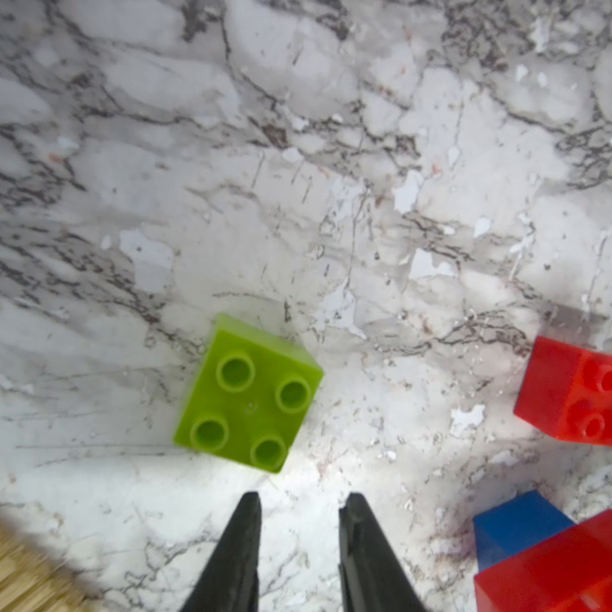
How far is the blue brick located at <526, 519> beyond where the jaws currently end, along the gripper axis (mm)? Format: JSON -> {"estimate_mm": 25}
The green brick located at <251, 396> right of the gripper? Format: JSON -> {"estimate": false}
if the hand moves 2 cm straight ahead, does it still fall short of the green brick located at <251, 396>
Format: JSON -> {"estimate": false}
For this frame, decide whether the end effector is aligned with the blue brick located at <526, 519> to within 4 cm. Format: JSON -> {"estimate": false}
